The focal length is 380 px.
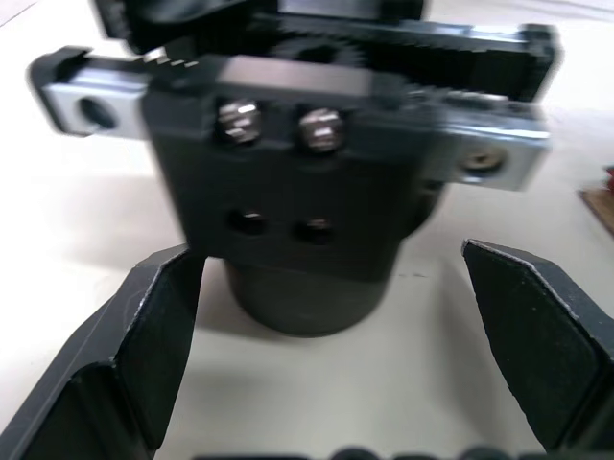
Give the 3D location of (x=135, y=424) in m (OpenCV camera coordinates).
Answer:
(-0.028, 0.033, 0.063)

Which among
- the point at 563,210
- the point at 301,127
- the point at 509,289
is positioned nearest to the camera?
the point at 301,127

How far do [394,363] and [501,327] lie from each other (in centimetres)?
2.6

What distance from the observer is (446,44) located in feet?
0.221

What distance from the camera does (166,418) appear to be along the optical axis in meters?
0.070

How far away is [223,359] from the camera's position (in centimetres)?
8.9

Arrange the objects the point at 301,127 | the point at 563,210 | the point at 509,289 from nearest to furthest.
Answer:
the point at 301,127 < the point at 509,289 < the point at 563,210

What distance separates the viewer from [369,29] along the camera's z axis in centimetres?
6.8

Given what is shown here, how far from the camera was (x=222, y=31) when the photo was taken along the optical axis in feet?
0.227

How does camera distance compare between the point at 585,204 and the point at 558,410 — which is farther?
the point at 585,204

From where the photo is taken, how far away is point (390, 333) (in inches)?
3.77

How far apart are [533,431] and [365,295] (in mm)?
41

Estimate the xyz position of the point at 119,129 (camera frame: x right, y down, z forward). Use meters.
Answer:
(-0.034, -0.018, 0.069)

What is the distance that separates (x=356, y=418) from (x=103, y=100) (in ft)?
0.264

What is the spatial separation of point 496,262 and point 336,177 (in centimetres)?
4.7

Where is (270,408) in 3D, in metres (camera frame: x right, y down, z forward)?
(-0.008, 0.039, 0.082)

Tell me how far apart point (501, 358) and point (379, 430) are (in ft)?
0.099

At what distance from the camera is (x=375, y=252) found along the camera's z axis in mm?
63

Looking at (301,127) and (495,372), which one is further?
(495,372)

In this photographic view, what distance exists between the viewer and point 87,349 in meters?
0.058

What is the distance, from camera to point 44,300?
0.319 ft

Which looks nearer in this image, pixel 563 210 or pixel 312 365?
pixel 312 365

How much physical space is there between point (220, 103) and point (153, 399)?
0.051 meters
